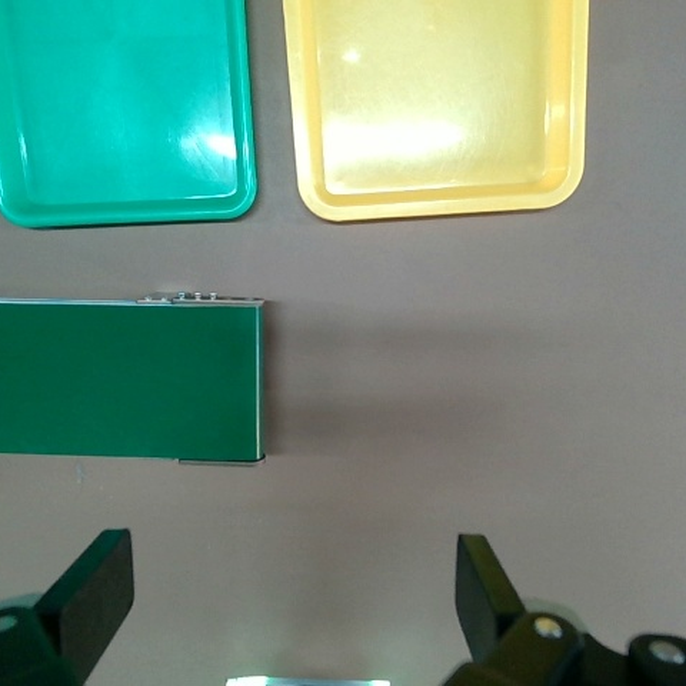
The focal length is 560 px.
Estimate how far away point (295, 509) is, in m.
0.614
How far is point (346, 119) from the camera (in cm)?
52.5
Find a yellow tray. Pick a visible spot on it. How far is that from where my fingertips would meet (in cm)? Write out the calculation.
Where the fingertips would meet: pixel (300, 546), depth ≈ 16.4 cm
Yellow tray: pixel (436, 106), depth ≈ 52.1 cm
Ahead = object depth − fingertip depth = 52.1 − 16.4 = 35.7 cm
Right of the fingertips ≈ 10.5 cm
Down from the fingertips ≈ -28.6 cm
Straight-line distance = √(ahead² + right² + down²) = √(35.7² + 10.5² + (-28.6)²) = 46.9 cm
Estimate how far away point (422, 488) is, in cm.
60.6
